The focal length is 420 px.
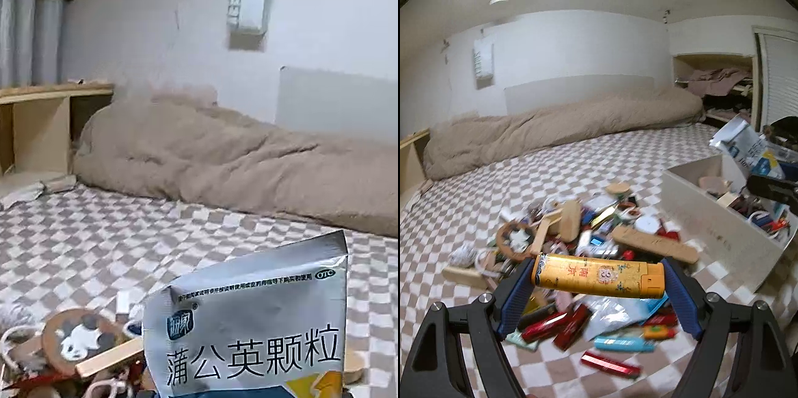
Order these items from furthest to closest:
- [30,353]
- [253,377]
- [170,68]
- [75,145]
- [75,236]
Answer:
[170,68], [75,145], [75,236], [30,353], [253,377]

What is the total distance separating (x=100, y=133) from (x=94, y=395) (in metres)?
1.006

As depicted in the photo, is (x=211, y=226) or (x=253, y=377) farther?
(x=211, y=226)

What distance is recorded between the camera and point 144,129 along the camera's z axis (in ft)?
4.018

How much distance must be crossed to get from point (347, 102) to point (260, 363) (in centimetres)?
128.5

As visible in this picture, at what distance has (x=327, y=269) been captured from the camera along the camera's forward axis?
4.58 inches

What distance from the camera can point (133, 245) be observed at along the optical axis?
86.1cm

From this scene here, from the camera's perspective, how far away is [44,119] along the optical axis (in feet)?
4.234

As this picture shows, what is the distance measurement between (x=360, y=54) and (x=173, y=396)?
1.324m

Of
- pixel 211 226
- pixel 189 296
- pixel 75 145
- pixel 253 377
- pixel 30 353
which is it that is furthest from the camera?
pixel 75 145

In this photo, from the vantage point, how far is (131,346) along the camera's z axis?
1.478 feet

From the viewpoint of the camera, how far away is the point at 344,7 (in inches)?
47.27

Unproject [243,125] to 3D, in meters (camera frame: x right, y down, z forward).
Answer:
(0.130, -0.224, 1.260)

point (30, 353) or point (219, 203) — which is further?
point (219, 203)

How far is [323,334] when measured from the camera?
0.103 metres

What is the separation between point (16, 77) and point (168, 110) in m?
0.616

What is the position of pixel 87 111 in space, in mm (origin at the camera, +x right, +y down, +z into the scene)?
(-384, -311, 1409)

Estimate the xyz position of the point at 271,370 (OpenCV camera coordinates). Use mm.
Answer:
(18, 44, 102)

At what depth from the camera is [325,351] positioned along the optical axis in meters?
0.100

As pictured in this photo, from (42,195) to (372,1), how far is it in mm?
1141

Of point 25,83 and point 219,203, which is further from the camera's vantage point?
point 25,83

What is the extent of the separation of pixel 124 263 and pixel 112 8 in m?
1.149

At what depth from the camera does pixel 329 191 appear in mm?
1038
